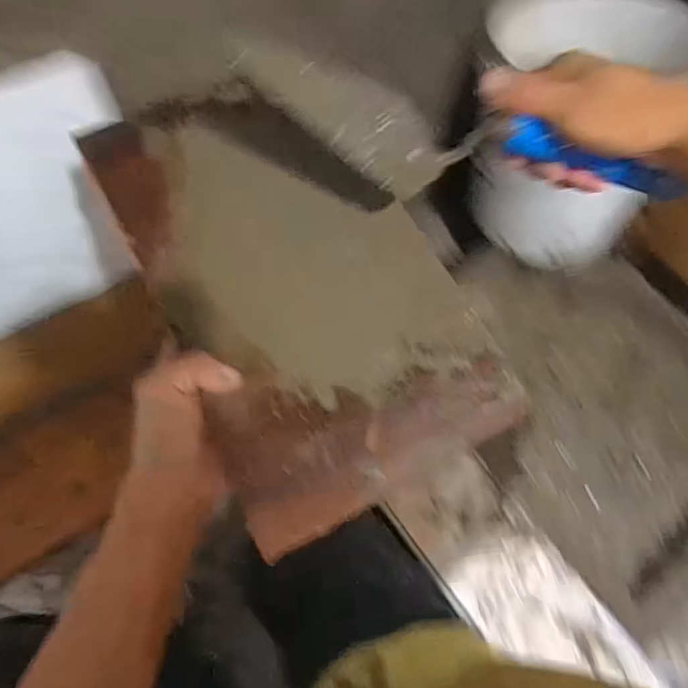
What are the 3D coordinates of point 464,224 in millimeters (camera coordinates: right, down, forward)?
(248, -247, 1085)

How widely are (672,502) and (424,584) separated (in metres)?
0.470

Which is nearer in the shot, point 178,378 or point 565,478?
point 178,378

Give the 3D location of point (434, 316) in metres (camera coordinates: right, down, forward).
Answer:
(0.063, -0.019, 0.369)

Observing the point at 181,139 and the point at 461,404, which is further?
the point at 181,139

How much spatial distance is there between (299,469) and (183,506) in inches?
3.22

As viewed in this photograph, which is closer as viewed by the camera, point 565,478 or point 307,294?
point 307,294

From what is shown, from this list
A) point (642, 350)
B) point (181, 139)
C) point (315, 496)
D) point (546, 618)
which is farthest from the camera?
point (642, 350)

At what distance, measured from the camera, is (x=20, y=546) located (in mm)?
851

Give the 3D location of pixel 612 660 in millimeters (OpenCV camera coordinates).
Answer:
(327, 386, 647)

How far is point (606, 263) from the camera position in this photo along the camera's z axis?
0.955 meters

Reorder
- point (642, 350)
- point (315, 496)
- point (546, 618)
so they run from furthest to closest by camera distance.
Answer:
1. point (642, 350)
2. point (546, 618)
3. point (315, 496)

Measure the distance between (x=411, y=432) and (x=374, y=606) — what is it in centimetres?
38.0

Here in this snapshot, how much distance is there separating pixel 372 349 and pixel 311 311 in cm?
5.0

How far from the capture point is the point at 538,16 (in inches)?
28.78

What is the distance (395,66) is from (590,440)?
2.093ft

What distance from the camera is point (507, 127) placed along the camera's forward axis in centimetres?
34.8

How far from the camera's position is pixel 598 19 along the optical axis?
0.710m

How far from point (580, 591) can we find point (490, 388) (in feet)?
1.604

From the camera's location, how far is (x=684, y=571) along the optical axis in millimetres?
825

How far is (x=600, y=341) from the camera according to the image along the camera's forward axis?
0.888 meters

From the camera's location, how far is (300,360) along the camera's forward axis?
36.2 centimetres

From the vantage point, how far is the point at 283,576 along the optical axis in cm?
65.4
